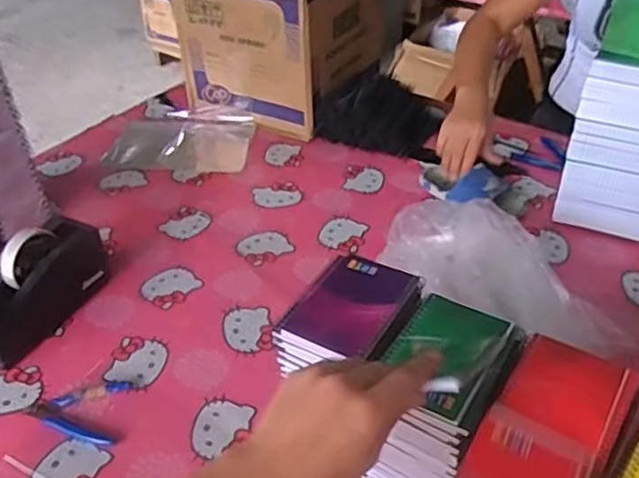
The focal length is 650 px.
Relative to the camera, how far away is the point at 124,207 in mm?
1118

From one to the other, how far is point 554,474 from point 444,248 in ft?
1.40

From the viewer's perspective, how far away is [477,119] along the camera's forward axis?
3.486 ft

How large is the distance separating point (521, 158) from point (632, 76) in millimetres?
325

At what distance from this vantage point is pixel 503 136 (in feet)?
4.21

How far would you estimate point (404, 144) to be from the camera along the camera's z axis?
1.22 metres

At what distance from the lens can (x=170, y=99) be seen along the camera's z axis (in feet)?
4.71

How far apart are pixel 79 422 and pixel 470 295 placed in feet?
1.58

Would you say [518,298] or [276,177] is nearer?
[518,298]

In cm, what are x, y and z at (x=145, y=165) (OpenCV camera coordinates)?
(-32.3, -13.7, 121.0)

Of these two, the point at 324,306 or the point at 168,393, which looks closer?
the point at 324,306

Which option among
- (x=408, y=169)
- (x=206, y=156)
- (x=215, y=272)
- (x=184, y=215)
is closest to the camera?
(x=215, y=272)

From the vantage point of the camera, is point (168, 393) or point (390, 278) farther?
point (168, 393)

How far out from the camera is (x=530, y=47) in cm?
246.2

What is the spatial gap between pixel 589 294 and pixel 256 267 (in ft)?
1.54

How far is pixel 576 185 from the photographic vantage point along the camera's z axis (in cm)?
99.2

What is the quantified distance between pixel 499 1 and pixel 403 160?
1.096 ft

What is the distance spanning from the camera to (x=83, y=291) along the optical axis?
2.873ft

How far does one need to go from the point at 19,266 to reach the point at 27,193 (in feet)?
0.83

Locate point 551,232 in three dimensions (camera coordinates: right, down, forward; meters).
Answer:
(0.360, -0.010, 1.023)

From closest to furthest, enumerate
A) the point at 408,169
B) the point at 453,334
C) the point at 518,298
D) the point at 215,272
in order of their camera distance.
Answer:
the point at 453,334 → the point at 518,298 → the point at 215,272 → the point at 408,169

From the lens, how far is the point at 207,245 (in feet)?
3.32

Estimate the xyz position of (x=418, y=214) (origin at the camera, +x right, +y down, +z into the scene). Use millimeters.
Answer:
(135, -33, 902)
